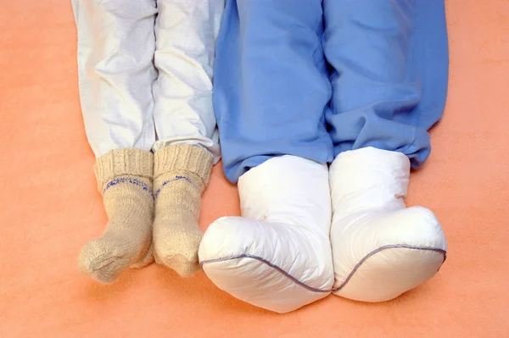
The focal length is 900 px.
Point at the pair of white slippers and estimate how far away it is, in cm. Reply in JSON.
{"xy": [317, 244], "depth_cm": 144.5}
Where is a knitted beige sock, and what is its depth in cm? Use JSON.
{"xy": [121, 215], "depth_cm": 149.2}
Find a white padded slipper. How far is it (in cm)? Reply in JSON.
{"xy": [275, 237], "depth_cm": 137.8}
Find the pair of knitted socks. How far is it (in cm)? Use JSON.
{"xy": [148, 211], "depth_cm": 153.9}
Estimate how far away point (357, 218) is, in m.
1.44
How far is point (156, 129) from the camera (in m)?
1.64
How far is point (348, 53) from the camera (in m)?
1.59
